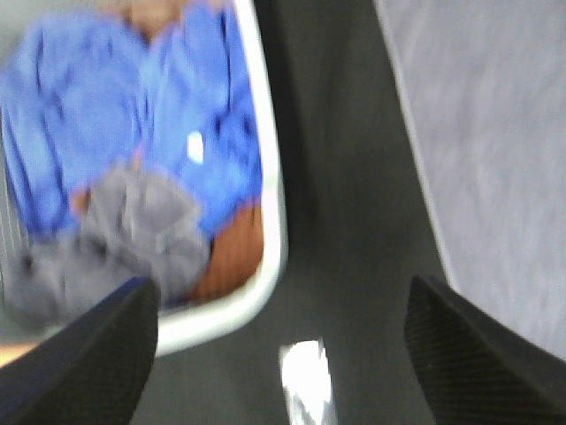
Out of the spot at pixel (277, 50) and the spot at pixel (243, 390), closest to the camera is the spot at pixel (243, 390).
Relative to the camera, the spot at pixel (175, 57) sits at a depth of 0.40 metres.
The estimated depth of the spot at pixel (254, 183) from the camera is 0.38 metres.
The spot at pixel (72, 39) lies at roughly 0.43 metres from the camera.
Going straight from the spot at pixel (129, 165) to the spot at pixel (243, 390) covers 0.24 metres.
